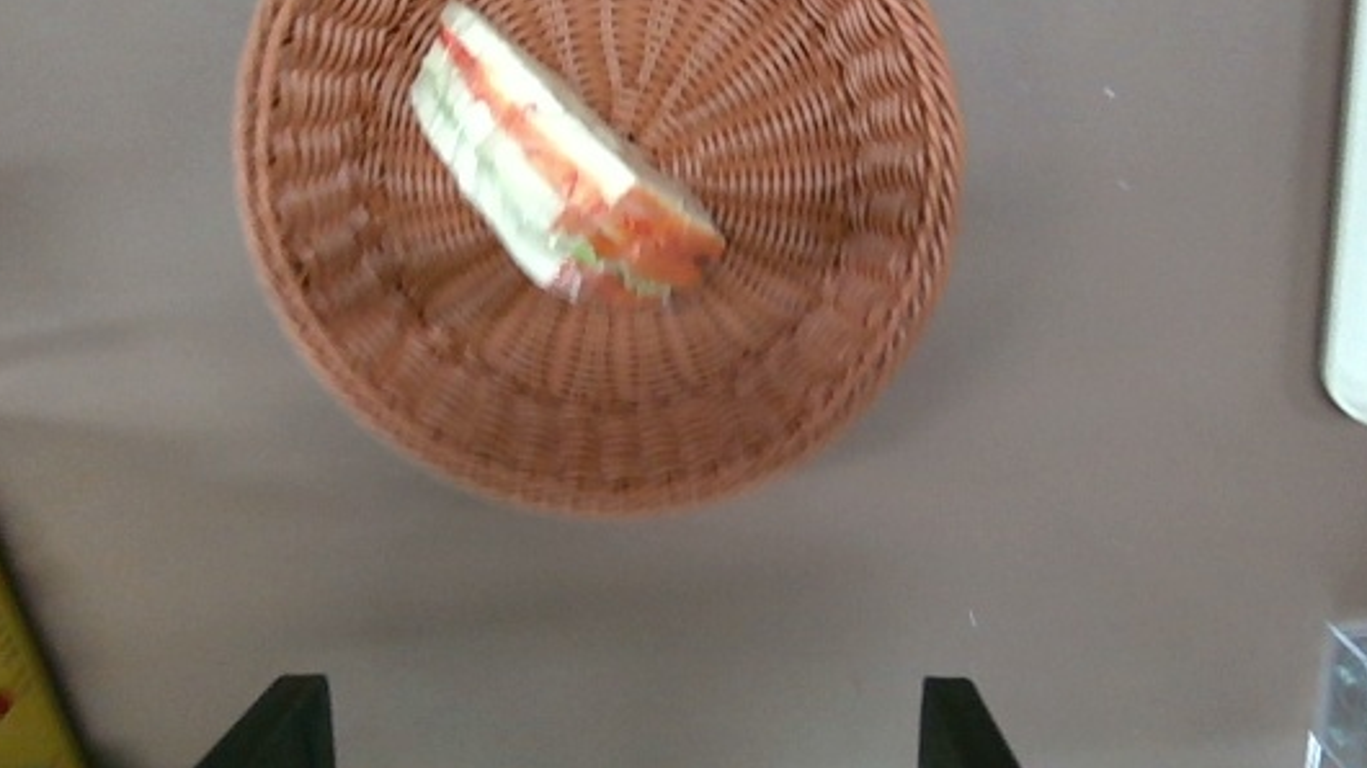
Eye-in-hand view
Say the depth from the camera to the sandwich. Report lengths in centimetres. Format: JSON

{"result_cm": 33.7}

